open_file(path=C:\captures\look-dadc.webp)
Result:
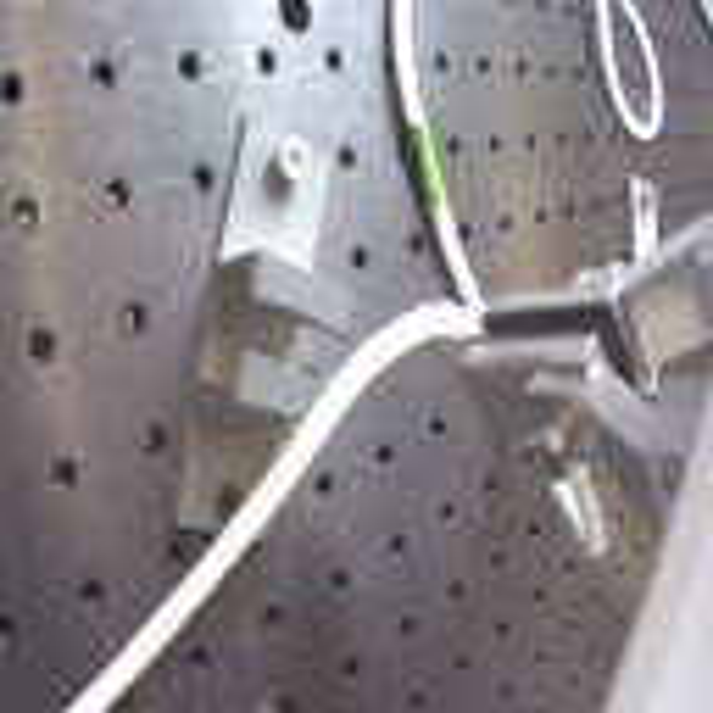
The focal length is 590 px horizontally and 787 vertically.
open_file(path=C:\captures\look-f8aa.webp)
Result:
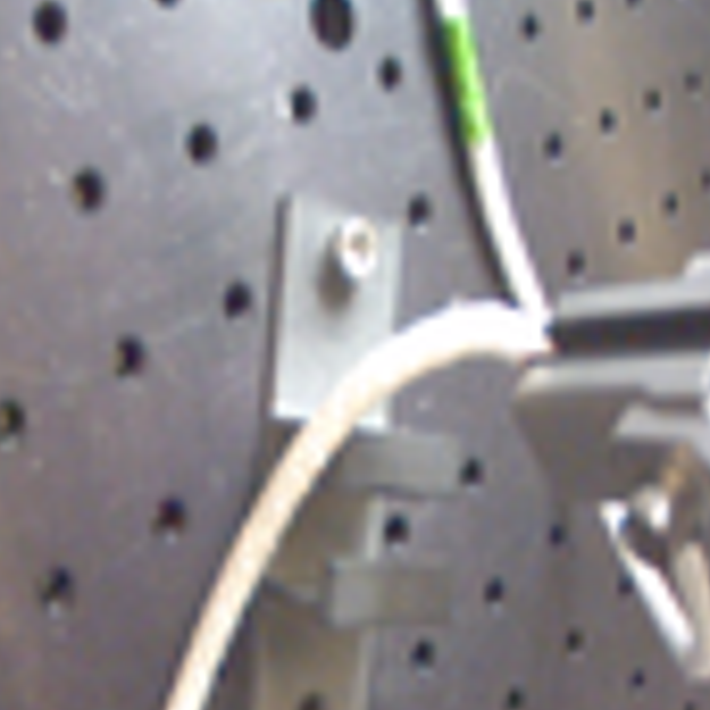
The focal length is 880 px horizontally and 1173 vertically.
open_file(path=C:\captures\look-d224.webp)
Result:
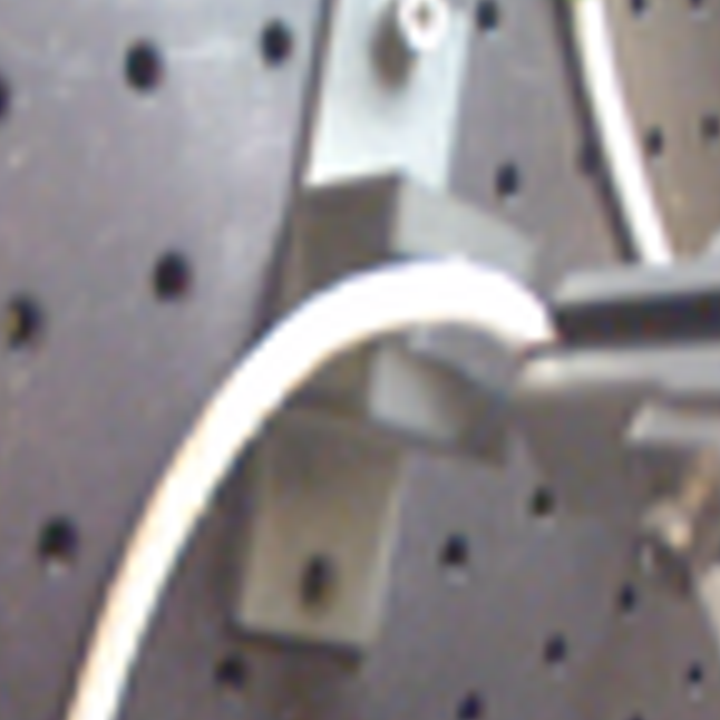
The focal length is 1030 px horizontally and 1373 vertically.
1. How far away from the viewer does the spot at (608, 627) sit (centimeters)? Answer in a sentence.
Its depth is about 22.3 cm.
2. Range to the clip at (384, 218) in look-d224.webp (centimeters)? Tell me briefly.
About 14.9 cm from the camera.
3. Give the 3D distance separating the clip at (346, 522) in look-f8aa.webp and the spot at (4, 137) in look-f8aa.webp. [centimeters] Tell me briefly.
Close to 9.1 cm.
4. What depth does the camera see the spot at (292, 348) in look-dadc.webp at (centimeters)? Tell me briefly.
16.9 cm, roughly.
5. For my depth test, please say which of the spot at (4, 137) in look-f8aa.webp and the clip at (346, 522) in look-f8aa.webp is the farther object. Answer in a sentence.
The more distant is the clip at (346, 522) in look-f8aa.webp.
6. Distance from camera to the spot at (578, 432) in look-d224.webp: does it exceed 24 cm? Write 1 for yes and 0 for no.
0
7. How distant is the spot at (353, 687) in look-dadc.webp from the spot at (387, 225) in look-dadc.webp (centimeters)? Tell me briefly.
Roughly 11.9 cm.
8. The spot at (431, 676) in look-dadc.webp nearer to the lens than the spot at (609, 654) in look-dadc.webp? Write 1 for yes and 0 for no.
1
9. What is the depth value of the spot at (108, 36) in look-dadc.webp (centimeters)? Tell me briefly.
13.7 cm.
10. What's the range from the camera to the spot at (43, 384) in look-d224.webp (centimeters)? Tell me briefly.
Looks like 14.3 cm.
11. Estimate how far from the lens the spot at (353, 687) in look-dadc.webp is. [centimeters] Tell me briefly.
Looks like 18.9 cm.
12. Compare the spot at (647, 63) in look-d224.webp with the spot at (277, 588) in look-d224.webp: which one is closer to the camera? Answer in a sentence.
It looks like the spot at (277, 588) in look-d224.webp is nearer.
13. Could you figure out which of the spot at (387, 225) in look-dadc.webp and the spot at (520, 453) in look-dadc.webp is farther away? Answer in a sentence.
The spot at (520, 453) in look-dadc.webp is the farther one.
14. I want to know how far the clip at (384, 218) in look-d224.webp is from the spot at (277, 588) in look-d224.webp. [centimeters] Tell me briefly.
Approximately 4.9 cm.
